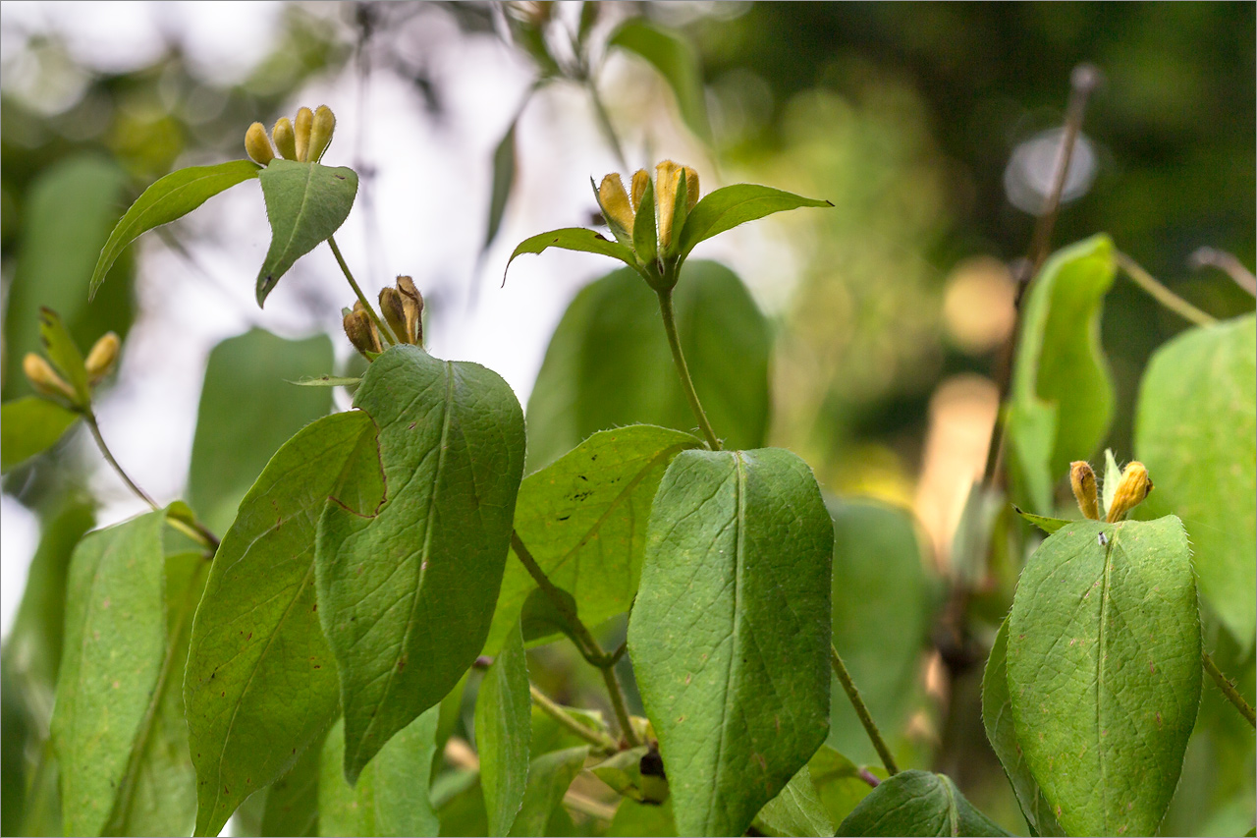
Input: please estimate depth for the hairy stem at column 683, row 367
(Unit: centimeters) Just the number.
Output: 23.6
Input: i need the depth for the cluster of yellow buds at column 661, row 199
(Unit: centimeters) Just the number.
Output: 23.8
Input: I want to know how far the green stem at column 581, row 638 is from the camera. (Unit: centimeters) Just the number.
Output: 24.7
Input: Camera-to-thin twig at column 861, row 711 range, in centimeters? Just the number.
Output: 23.4
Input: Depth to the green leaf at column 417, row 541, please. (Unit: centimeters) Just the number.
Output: 20.8
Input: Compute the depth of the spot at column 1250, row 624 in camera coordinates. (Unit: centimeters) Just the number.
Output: 28.9
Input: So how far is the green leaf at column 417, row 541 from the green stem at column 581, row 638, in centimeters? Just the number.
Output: 4.8
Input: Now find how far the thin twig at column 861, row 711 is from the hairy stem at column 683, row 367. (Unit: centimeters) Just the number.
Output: 5.9
